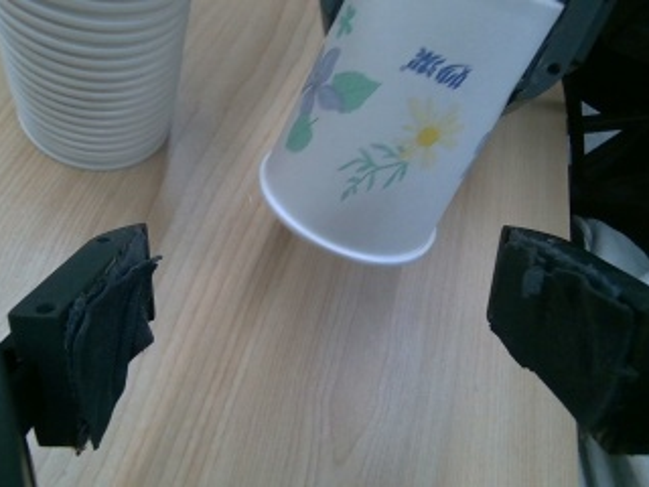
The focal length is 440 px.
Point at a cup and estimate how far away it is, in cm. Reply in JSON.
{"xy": [418, 65], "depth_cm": 11.3}
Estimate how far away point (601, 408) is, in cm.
5.7
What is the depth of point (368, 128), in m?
0.124
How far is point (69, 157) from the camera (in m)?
0.201
